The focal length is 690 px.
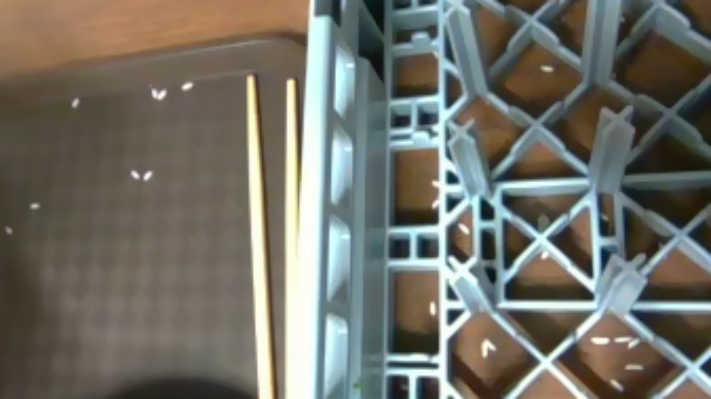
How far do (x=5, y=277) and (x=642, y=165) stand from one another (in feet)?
1.18

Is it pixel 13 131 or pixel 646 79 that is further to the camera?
pixel 13 131

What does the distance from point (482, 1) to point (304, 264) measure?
0.594 feet

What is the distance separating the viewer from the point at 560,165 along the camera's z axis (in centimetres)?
33.1

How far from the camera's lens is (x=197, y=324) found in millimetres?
362

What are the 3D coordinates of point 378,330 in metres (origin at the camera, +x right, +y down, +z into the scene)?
(0.009, 0.060, 0.317)

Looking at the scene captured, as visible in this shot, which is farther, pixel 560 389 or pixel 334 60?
pixel 560 389

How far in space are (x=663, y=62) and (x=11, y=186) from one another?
1.239 feet

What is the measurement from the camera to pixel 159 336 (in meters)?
0.37

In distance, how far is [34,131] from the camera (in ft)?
1.41

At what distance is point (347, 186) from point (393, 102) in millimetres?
80

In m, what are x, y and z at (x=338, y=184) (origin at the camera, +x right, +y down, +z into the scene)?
(-0.008, -0.006, 0.284)

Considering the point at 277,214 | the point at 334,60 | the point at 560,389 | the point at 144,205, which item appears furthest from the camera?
the point at 144,205

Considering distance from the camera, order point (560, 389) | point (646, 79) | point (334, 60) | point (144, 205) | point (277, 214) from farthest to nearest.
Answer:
point (144, 205) > point (277, 214) > point (646, 79) > point (560, 389) > point (334, 60)

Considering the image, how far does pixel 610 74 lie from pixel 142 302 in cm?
26.3

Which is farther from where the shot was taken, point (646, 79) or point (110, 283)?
point (110, 283)

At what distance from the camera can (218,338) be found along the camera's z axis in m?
0.36

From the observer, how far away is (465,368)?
0.33 m

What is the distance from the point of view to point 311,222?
10.21 inches

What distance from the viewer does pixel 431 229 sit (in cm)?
33.2

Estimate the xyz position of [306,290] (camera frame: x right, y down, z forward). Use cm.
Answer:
(-1.9, 3.4, 25.2)

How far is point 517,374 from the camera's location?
31.9 cm

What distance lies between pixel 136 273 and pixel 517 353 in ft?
0.69
